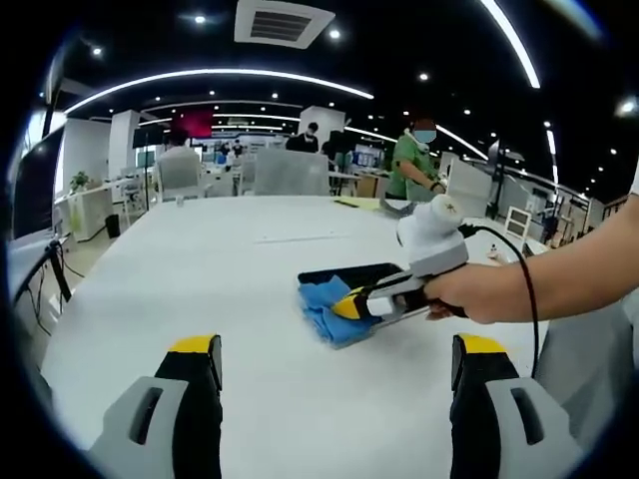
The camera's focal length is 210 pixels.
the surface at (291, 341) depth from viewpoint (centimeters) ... 24.4
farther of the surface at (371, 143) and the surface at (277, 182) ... surface at (371, 143)
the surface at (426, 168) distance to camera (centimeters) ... 150.2
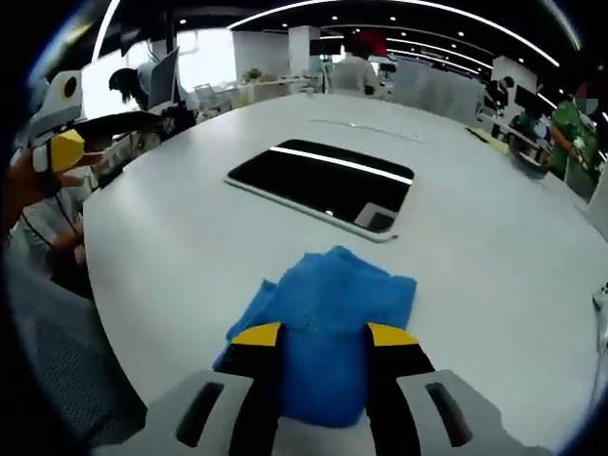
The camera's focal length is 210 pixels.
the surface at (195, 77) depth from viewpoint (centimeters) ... 321.6
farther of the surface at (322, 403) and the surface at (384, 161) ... surface at (384, 161)
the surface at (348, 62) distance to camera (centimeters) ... 143.4
